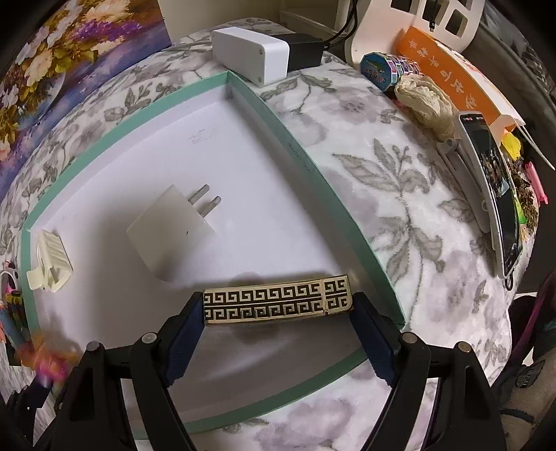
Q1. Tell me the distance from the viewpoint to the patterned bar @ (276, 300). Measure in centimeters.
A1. 10.9

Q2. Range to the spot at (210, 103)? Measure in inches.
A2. 6.5

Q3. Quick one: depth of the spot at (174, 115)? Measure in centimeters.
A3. 15.6

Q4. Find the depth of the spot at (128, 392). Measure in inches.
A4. 4.0

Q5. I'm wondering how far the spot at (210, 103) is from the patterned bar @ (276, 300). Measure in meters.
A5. 0.180

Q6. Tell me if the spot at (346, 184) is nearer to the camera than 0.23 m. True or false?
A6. true

